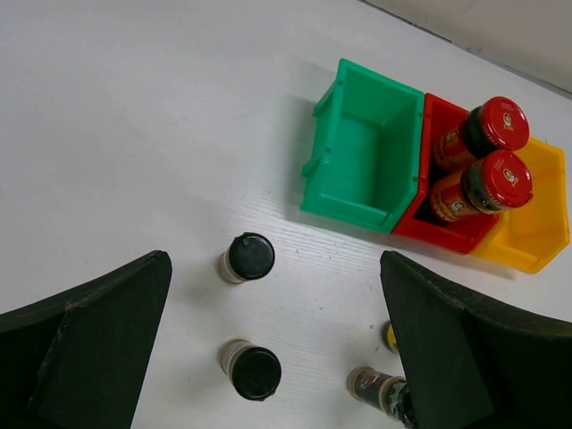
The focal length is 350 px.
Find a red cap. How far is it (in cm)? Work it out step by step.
Pixel: (503, 120)
Edges: (492, 98), (517, 148)
Size in pixels = √((517 − 492)² + (148 − 98)²) = 56 px
Physical size ≈ 6.3 cm
Depth = focal length × physical size / size in pixels = 350 × 6.3 / 56 = 39.4 cm
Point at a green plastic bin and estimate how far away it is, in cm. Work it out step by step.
Pixel: (360, 173)
Edges: (345, 221), (385, 77)
Size in pixels = √((385 − 345)² + (221 − 77)²) = 149 px
Physical size ≈ 18.2 cm
Depth = focal length × physical size / size in pixels = 350 × 18.2 / 149 = 42.8 cm
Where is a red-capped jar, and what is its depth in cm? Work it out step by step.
Pixel: (495, 185)
Edges: (473, 163), (486, 212)
Size in pixels = √((486 − 473)² + (212 − 163)²) = 51 px
Physical size ≈ 5.6 cm
Depth = focal length × physical size / size in pixels = 350 × 5.6 / 51 = 38.4 cm
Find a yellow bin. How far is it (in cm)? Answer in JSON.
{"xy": [531, 234], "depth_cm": 50.0}
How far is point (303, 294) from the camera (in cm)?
41.2
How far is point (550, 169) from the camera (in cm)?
49.7
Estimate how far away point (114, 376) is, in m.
0.102
